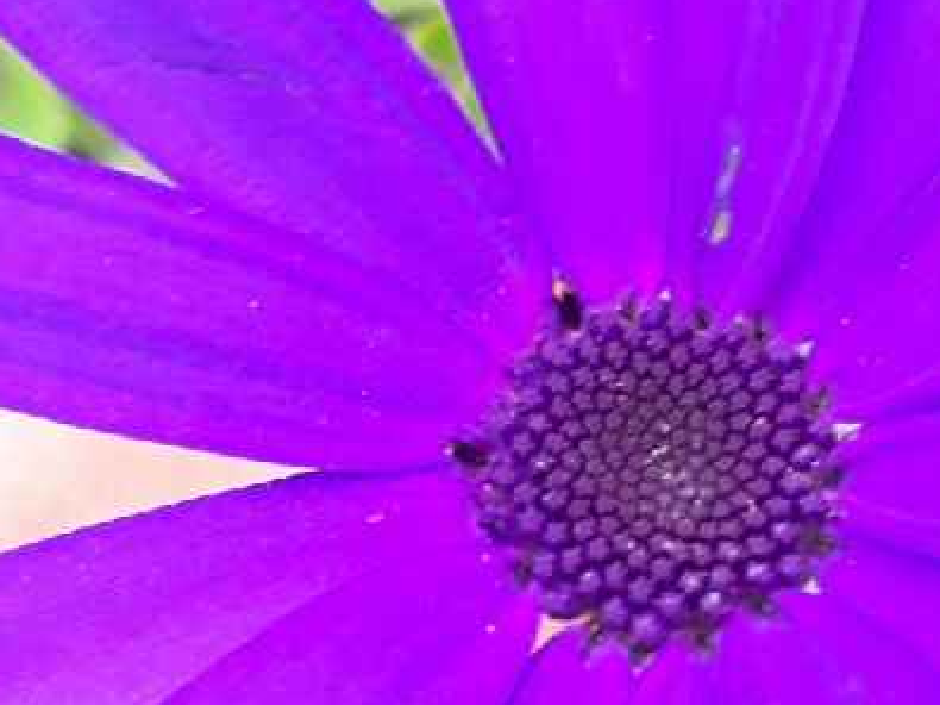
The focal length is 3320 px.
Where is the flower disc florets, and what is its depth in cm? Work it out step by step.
Position in the image: (658, 468)
Opposite edges: (458, 444), (834, 506)
Apparent size = sqrt((834 - 458)^2 + (506 - 444)^2) = 381 px
Real size: about 1.4 cm
Depth = focal length * real size / apparent size = 3320 * 1.4 / 381 = 12.2 cm
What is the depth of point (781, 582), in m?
0.121
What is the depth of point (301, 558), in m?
0.117
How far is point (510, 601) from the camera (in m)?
0.121
